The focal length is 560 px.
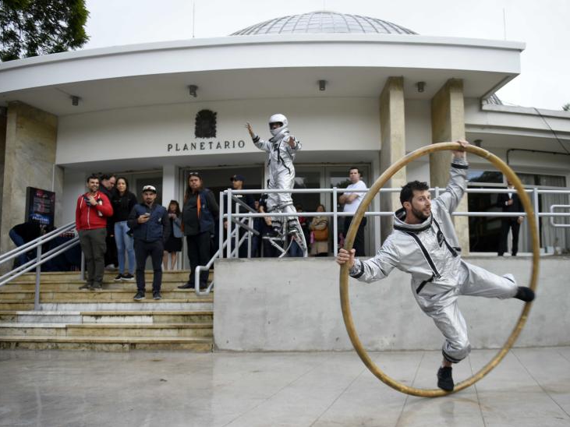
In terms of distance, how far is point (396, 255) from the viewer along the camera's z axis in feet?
17.2

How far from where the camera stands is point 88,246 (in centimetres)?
999

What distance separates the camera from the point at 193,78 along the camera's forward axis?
12.9 metres

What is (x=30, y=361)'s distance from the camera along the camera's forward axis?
7.71 meters

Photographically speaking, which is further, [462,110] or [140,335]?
[462,110]

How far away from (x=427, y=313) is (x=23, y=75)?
462 inches

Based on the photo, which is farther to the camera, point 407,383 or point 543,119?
point 543,119

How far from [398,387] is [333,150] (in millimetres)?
9384

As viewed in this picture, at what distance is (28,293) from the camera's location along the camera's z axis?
10.8 m

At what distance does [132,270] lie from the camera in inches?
431

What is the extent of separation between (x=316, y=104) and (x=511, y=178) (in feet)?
28.6

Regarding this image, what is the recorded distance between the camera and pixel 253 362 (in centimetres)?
751

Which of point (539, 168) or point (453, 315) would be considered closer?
point (453, 315)

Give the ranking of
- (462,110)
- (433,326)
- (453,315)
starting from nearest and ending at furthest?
(453,315) < (433,326) < (462,110)

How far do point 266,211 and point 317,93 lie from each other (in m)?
4.10

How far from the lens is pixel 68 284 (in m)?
10.9

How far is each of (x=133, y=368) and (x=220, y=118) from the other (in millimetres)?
8383

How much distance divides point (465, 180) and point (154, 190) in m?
5.93

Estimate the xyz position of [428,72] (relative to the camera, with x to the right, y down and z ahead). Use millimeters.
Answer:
(3182, -3122, 12412)

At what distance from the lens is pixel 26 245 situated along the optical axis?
1059 centimetres

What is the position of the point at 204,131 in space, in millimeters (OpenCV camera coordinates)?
(-2032, -2080, 14099)

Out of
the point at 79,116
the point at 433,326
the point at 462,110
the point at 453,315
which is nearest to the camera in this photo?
the point at 453,315

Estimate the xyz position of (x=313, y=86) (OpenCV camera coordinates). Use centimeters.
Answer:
(69, -303, 1337)
